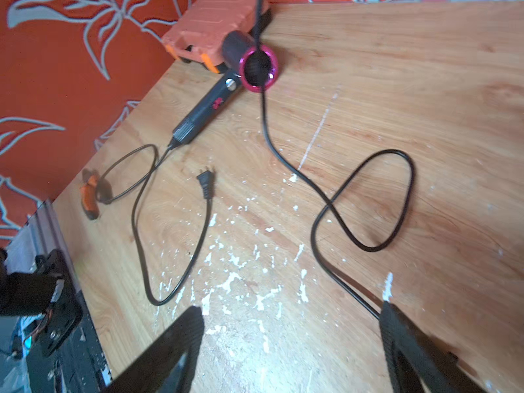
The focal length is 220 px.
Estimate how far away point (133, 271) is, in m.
0.36
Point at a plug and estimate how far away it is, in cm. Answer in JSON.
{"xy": [206, 177], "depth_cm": 36.8}
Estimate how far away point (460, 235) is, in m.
0.22
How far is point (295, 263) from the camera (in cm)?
26.8
